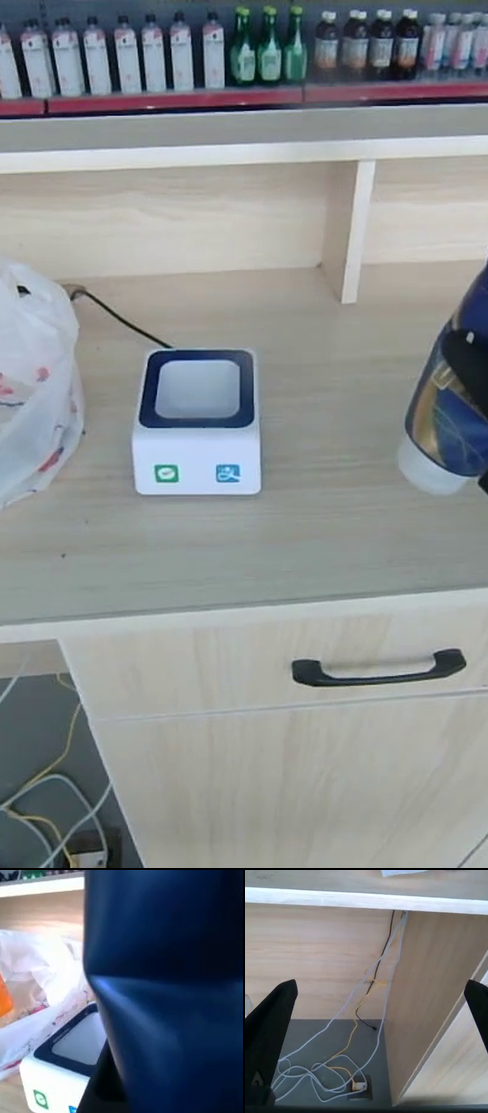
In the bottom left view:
Prompt: Please compute the straight-line distance between point column 33, row 1040 and the tube at column 206, row 979. Tell me briefly.
Response: About 15 inches apart.

Prompt: Estimate the camera's range to point column 33, row 1040. Tell me briefly.
Response: About 16 inches from the camera.

Prompt: What's the depth to the tube at column 206, row 979? Tell me briefly.
Response: Roughly 2 inches.

Prompt: Is it point column 151, row 927 or point column 72, row 1075 that's closer to the camera? Tell me briefly.
Response: Point column 151, row 927, I think.

Prompt: point column 6, row 951 further than 13 inches from cam
Return a boolean.
Response: true

